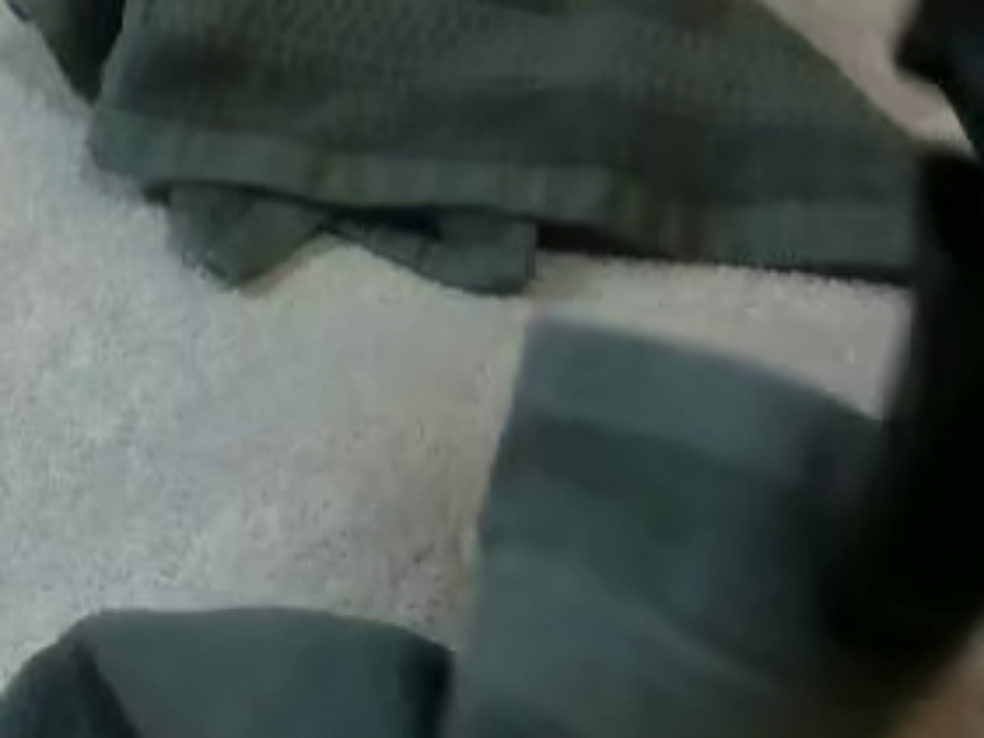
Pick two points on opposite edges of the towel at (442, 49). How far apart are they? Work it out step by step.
Physical size ≈ 23.6 cm
Edges: (55, 55), (807, 44)
Size in the image = √((807 − 55)² + (55 − 44)²) = 752 px
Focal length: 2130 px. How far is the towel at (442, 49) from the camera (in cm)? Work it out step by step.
Depth = focal length × physical size ÷ size in the image = 2130 × 23.6 ÷ 752 = 66.8 cm
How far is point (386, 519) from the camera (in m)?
0.566
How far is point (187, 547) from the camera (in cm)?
55.7
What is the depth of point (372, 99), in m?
0.644
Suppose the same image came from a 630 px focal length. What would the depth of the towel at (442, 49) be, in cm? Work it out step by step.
Depth = focal length × physical size ÷ size in the image = 630 × 23.6 ÷ 752 = 19.8 cm
